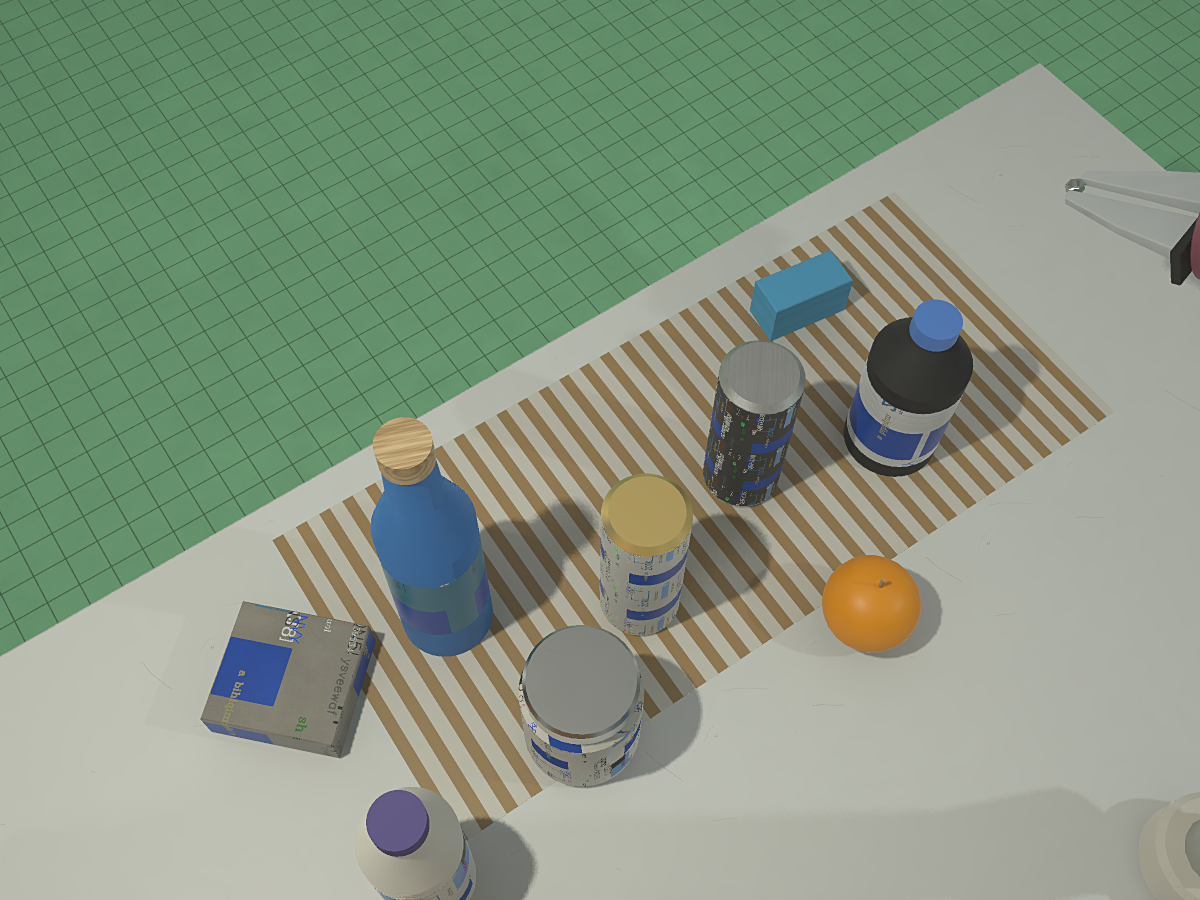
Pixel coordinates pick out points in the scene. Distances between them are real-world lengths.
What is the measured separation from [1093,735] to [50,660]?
669 mm

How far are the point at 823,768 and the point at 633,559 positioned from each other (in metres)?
0.19

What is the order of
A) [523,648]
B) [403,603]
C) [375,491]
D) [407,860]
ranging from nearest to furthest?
1. [407,860]
2. [403,603]
3. [523,648]
4. [375,491]

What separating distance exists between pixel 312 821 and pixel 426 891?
144 millimetres

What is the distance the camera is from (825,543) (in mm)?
868

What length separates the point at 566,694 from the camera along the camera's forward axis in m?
0.71

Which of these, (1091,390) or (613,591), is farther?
(1091,390)

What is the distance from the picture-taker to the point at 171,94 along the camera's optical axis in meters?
1.93

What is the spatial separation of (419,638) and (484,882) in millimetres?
153

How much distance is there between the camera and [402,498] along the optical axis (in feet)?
2.17

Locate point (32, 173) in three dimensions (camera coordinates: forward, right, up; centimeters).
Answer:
(185.5, -82.6, 40.2)

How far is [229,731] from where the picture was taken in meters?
0.79

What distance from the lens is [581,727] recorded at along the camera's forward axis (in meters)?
0.70

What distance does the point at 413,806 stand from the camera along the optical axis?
63.3 centimetres

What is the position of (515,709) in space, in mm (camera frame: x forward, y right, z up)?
(811, -54, -165)

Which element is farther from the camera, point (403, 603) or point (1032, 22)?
point (1032, 22)

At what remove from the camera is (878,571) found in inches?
31.40
